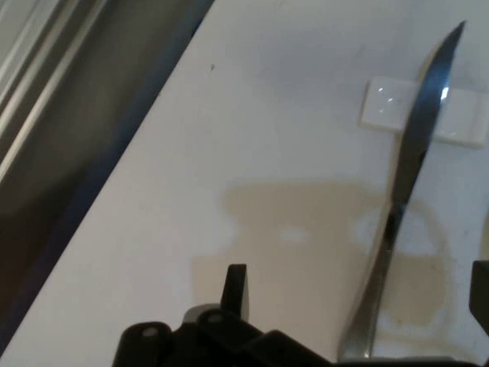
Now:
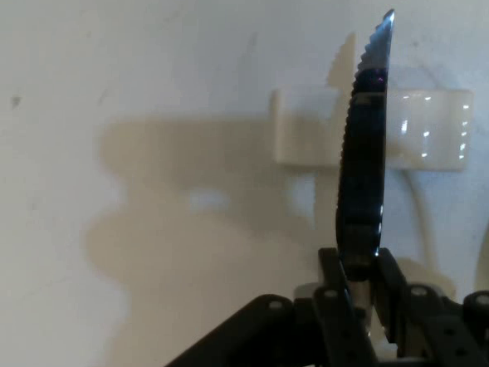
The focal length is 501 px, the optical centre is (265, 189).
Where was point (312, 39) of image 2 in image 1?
[400, 52]
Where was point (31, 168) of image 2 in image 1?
[216, 107]
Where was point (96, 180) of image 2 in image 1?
[251, 120]
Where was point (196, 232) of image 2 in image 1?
[303, 161]
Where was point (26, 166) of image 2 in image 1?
[213, 106]
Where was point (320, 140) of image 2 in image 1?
[392, 110]
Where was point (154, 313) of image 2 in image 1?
[267, 208]
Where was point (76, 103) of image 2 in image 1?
[250, 72]
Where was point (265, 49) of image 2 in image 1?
[369, 54]
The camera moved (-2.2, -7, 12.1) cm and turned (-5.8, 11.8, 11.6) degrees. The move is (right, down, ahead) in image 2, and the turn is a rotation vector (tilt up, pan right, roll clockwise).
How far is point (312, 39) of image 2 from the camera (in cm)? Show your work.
Match in image 1: (400, 52)
Lens distortion: small
Corrected for the turn = (400, 52) rotated by (5.8, -11.8, -11.6) degrees = (262, -14)
Parallax in y = -14 − 39 = -53 px
Pixels from centre = -14 − 189 = -203 px
Depth = (focal length × move down − pixels from centre × move ahead) / parallax = (501 × (-7) − (-203) × 12.1) / (-53) = (-3507 − (-2456.3)) / (-53) = -1050.7 / (-53) = 19.8 cm
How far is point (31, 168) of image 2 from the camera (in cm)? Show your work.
Match in image 1: (216, 107)
Lens distortion: small
Corrected for the turn = (216, 107) rotated by (5.8, -11.8, -11.6) degrees = (84, 72)
Parallax in y = 72 − 168 = -96 px
Pixels from centre = 72 − 189 = -117 px
Depth = (focal length × move down − pixels from centre × move ahead) / parallax = (501 × (-7) − (-117) × 12.1) / (-96) = (-3507 − (-1415.7)) / (-96) = -2091.3 / (-96) = 21.8 cm
